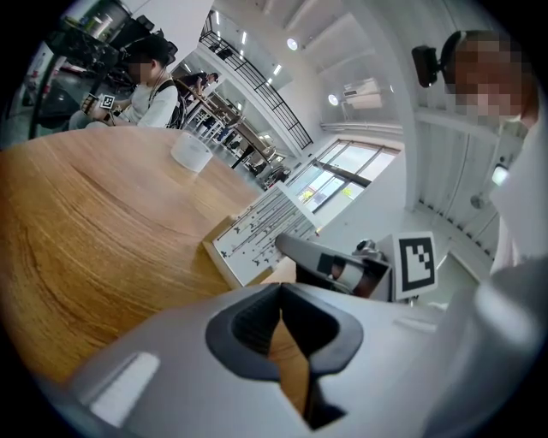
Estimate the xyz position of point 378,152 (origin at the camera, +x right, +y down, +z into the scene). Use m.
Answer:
(3.368, -2.174, 3.329)

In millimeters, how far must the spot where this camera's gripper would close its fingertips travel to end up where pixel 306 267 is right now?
32

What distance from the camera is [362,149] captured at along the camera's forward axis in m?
3.88

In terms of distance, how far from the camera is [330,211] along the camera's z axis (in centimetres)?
357.5

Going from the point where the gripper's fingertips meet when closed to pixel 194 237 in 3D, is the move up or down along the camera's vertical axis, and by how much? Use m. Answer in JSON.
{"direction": "up", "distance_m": 0.025}

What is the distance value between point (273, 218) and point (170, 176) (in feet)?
0.76

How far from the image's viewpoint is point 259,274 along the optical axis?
0.543 ft

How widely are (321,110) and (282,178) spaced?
3632 mm

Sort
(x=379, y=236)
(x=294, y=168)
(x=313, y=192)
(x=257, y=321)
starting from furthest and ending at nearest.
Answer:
(x=294, y=168) > (x=313, y=192) > (x=379, y=236) > (x=257, y=321)

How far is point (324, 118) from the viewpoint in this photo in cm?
471.4

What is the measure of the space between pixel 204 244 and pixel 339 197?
4.08 metres

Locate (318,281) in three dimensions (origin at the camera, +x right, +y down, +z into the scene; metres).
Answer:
(0.051, 0.076, 0.144)

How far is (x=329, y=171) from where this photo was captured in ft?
14.50

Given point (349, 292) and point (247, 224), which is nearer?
point (349, 292)

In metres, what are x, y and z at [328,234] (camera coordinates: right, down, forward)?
(1.268, 0.398, 2.977)

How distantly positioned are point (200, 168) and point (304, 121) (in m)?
6.26

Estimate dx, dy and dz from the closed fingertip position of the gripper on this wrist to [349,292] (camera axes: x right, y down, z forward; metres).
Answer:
(0.071, 0.026, 0.006)

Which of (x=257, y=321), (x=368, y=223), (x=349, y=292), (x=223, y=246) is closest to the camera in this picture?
(x=257, y=321)

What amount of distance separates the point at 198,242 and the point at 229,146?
538.9 cm

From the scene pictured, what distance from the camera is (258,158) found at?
503.8cm

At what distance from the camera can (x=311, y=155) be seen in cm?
506.2

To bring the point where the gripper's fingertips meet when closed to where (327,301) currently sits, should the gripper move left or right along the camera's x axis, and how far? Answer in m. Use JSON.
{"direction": "right", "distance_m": 0.024}

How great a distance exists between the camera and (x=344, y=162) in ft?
13.67

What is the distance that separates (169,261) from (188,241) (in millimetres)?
45

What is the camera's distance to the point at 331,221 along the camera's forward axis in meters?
3.10

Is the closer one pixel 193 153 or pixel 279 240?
pixel 279 240

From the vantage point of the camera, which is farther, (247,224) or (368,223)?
(368,223)
